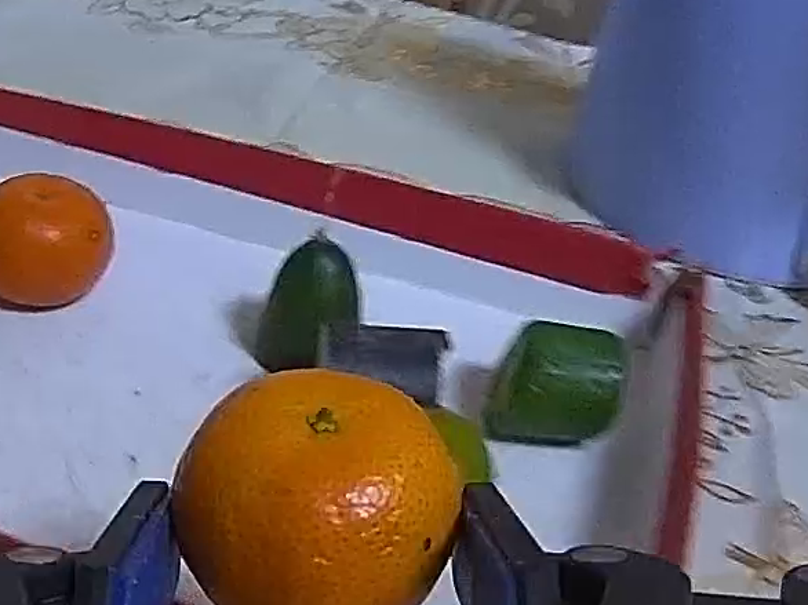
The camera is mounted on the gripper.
- Which has the shorter real-world length, the orange seen at column 315, row 488 or the blue kettle?
- the orange
- Pretend the robot grabs the green cut fruit seen at column 560, row 383 and brings it to the orange seen at column 315, row 488. Does the gripper carry it left or right in the frame?
- left
- Fingers open to 70 mm. Is the green cut fruit seen at column 560, row 383 narrow enough for them?
- yep
- Moving the green cut fruit seen at column 560, row 383 toward the blue kettle: up or down, as seen in the picture?
- up
- Would a robot that picked up the green cut fruit seen at column 560, row 383 and carried it to the orange seen at column 315, row 488 need to move it farther from the camera or closer to the camera?
- closer
- Which horizontal direction in the frame leads the green cut fruit seen at column 560, row 383 to the blue kettle?
- right
- In this photo, which way must the blue kettle travel vertically to reach the orange seen at column 315, row 488: up or down?
- down
- To get to the blue kettle, which way along the depth axis does the orange seen at column 315, row 488 move, closer to the camera or farther from it?
- farther
